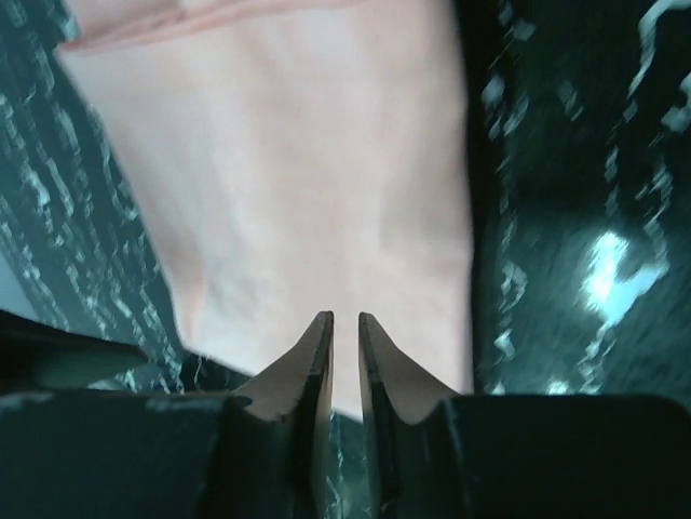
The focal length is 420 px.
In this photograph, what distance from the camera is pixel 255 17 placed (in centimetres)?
16.3

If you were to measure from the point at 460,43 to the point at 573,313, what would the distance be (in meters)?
0.107

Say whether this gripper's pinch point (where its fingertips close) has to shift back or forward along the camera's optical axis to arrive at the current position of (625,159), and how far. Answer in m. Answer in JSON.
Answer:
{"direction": "back", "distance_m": 0.021}

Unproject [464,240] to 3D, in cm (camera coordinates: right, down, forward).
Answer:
(4.4, -0.9, 16.3)

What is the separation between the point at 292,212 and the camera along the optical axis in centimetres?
20.5

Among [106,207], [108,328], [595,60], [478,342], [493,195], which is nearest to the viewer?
[595,60]

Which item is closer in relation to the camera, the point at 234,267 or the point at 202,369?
the point at 234,267

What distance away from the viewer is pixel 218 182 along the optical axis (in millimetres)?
223

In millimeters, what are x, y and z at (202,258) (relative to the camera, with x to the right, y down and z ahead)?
(-95, -3, 272)

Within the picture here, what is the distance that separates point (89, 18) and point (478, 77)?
21.5 centimetres

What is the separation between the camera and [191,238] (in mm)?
269

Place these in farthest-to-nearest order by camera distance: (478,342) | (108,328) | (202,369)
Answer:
(108,328)
(202,369)
(478,342)

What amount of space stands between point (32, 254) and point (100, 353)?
392 millimetres

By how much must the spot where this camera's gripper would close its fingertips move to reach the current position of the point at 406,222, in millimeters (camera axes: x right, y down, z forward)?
(25, -36, 24)

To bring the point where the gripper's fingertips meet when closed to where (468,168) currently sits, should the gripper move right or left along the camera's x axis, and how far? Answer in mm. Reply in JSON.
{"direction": "right", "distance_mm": 46}

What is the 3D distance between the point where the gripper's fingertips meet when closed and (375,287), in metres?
0.056

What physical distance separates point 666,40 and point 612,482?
5.03 inches

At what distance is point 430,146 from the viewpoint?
15.2cm

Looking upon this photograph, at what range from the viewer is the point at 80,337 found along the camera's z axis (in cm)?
23.3

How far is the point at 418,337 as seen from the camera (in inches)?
8.07

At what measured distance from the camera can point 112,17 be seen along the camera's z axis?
0.705ft

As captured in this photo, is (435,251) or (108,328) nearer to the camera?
(435,251)

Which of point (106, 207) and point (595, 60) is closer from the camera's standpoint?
point (595, 60)

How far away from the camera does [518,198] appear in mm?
153

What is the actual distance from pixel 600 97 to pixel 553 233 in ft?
0.154

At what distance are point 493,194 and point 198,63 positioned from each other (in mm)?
144

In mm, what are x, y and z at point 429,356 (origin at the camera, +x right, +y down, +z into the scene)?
(39, 45, 206)
